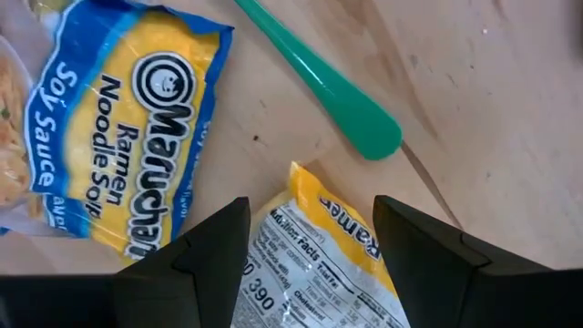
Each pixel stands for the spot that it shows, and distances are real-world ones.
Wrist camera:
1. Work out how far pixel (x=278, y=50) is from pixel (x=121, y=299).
~11.0cm
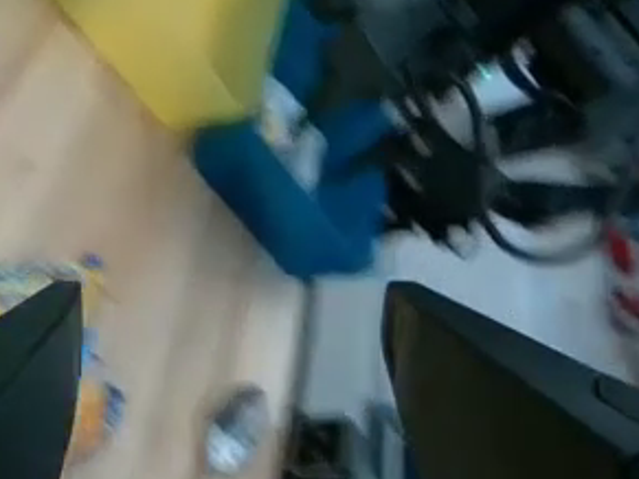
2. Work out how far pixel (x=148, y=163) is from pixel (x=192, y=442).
~18.9cm
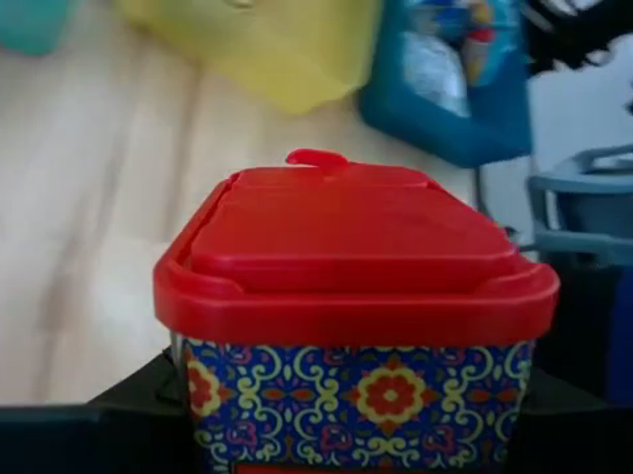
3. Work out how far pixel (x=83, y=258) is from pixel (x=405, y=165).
~30.5cm
